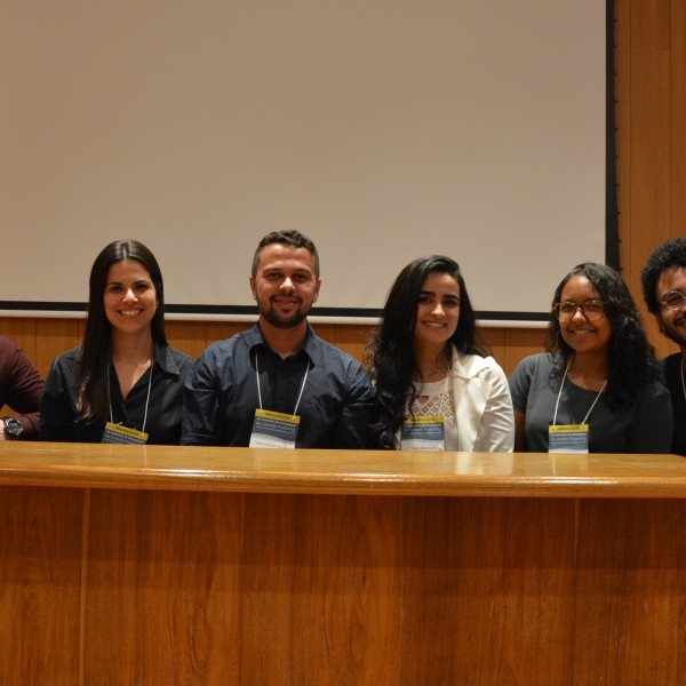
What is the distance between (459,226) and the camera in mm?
3443

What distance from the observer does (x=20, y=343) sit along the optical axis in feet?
11.7

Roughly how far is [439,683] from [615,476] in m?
0.50

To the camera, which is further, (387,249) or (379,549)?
(387,249)

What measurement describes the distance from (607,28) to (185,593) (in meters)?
3.41

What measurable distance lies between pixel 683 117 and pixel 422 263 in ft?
7.12

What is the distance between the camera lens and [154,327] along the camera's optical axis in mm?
2334

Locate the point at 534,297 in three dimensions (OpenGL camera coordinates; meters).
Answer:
(0.98, 0.23, -3.48)

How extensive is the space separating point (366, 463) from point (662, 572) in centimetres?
59

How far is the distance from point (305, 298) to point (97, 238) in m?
1.76

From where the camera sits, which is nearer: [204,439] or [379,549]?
[379,549]

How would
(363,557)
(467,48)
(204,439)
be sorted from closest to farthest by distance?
(363,557) < (204,439) < (467,48)

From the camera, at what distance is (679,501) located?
128 cm

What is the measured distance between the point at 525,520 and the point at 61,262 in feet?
9.77

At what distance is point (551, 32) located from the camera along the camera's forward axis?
11.3ft

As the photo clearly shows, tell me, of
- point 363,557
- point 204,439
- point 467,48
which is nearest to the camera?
point 363,557

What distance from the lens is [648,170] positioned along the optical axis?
351 cm

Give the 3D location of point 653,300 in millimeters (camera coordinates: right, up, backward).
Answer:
(1136, 157, -2490)

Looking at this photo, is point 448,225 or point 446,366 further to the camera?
point 448,225

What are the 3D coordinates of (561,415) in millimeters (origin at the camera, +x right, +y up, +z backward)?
(694, -230, -2158)

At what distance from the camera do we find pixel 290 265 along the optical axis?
2207 millimetres

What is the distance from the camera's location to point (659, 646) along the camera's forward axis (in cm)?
128

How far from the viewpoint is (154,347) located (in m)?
2.32
